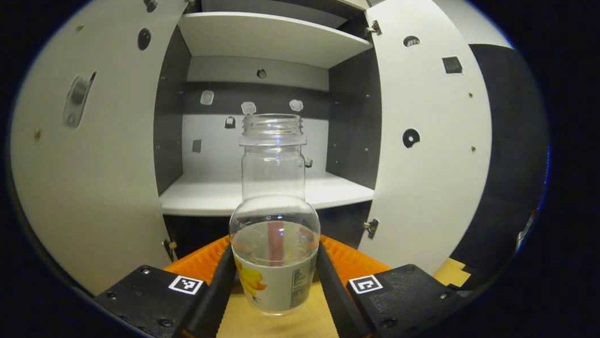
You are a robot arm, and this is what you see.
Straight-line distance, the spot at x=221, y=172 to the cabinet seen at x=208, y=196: 0.21 m.
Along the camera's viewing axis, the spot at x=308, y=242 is 0.10 m out.
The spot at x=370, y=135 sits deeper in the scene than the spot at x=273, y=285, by 0.34 m.
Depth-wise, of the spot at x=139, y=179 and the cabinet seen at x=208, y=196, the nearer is the spot at x=139, y=179.
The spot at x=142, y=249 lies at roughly 0.15 m from the camera.
